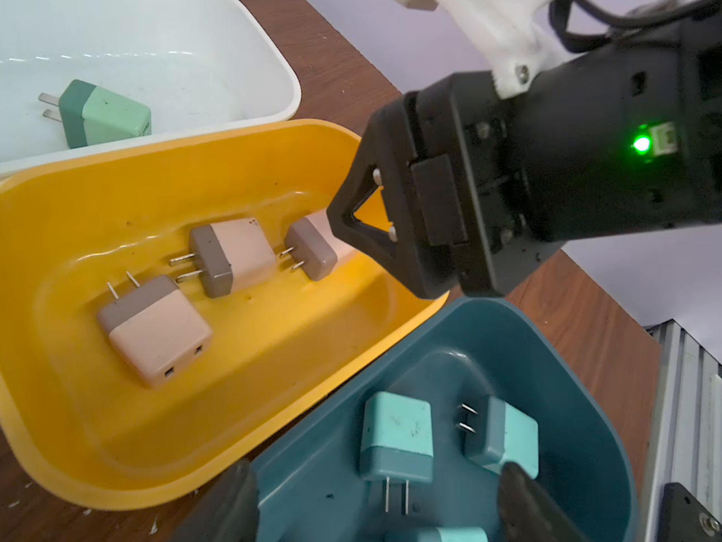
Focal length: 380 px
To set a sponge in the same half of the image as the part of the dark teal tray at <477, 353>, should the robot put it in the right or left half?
right
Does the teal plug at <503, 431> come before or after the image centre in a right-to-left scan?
before
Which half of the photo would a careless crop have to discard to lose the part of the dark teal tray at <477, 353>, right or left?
right
